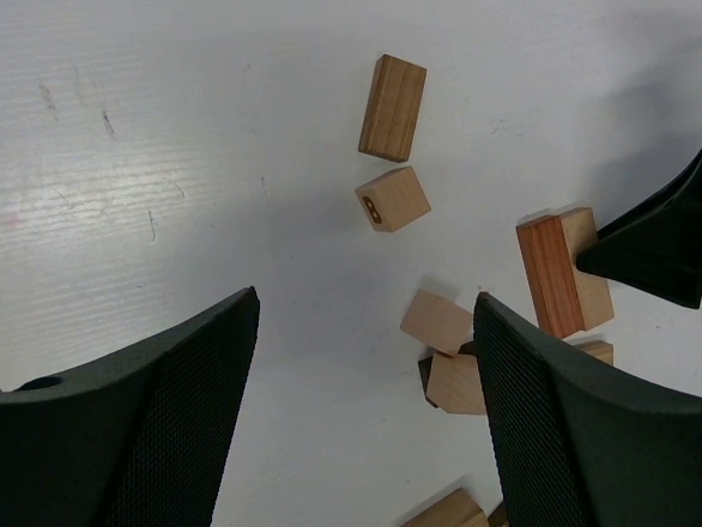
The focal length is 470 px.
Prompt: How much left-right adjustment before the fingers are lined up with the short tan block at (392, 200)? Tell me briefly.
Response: Estimate: 11 mm to the right.

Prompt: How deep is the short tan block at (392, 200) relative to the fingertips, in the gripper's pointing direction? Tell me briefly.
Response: I'd say 110 mm.

